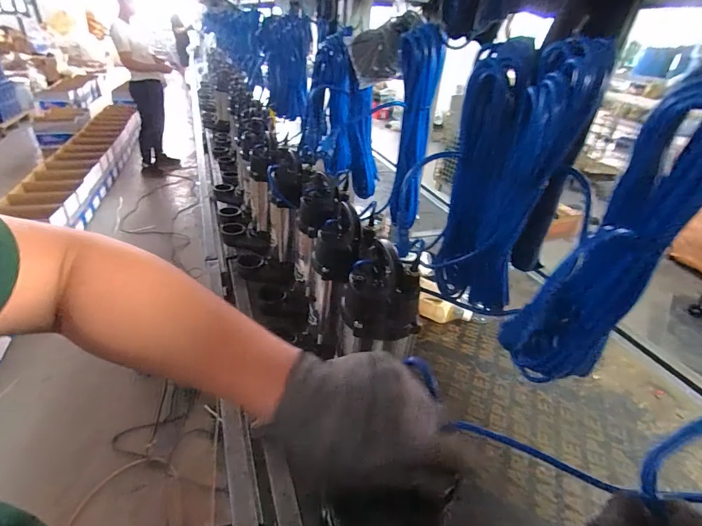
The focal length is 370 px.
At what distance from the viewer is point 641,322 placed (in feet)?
7.57

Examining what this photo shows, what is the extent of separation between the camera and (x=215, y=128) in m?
2.21

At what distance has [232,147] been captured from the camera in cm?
175.9

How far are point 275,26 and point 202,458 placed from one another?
5.550ft

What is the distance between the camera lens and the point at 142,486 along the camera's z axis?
1.34 metres

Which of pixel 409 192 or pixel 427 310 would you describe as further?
pixel 427 310

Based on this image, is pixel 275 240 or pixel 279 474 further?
pixel 275 240

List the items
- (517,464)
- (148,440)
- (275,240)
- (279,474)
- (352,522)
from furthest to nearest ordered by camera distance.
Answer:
(148,440) → (275,240) → (517,464) → (279,474) → (352,522)

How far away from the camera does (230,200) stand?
56.13 inches

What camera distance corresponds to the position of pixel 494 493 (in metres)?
0.65

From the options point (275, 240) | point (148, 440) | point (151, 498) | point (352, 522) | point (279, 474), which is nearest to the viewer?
point (352, 522)

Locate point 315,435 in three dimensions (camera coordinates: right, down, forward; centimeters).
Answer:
(-2.6, 12.7, 27.2)

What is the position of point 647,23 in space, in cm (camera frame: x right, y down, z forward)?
(49.3, -39.9, 61.8)

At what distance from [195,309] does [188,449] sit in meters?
1.40

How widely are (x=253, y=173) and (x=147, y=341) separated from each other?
31.27 inches

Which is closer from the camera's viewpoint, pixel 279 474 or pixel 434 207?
pixel 279 474

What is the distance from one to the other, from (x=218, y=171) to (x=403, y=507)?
1.66 metres

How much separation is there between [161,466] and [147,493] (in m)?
0.09

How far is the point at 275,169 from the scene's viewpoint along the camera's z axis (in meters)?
0.93

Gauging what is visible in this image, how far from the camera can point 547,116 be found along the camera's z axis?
1.260 ft

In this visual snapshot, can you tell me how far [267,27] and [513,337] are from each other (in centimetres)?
157.2

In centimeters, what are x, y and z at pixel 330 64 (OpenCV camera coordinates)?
(-5.4, -51.9, 97.3)

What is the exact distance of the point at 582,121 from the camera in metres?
0.38
